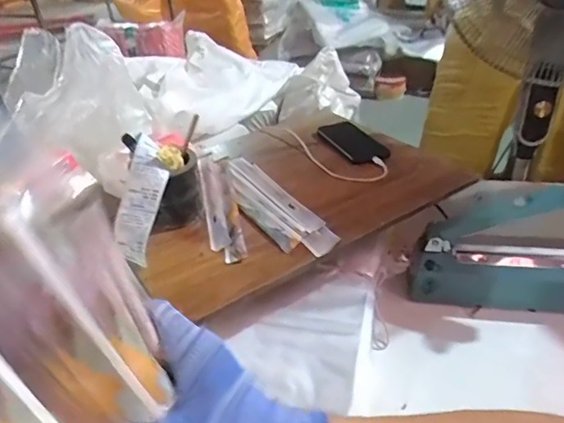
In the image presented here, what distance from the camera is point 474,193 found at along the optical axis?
2.472ft

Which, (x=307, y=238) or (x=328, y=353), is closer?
(x=328, y=353)

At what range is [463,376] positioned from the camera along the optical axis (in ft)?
2.136

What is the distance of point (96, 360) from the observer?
0.224m

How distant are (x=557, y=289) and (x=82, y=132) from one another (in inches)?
45.45

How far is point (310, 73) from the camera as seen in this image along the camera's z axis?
82.18 inches

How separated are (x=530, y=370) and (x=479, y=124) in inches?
42.32

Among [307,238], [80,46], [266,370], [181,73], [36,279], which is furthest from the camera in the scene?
[181,73]

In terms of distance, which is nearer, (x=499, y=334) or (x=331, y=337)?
(x=331, y=337)

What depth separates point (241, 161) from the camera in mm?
842

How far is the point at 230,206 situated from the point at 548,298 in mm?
502

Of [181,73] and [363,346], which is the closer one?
[363,346]

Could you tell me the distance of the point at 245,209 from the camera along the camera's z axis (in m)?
0.707

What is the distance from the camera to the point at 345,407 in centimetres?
51.7

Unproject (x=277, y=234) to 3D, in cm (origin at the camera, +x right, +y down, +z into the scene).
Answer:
(-0.6, 3.2, 64.6)

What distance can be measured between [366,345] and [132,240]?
362 millimetres

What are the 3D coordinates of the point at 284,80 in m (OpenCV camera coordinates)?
(0.013, -0.592, 2.083)

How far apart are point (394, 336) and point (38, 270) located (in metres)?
0.579

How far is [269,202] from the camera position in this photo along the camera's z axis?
709 millimetres

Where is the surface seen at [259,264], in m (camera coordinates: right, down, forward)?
(-0.029, 0.069, 0.601)

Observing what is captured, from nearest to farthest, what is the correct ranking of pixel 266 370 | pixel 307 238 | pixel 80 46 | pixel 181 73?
1. pixel 266 370
2. pixel 307 238
3. pixel 80 46
4. pixel 181 73

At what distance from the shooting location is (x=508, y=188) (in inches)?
29.54

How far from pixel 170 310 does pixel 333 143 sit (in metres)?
0.668
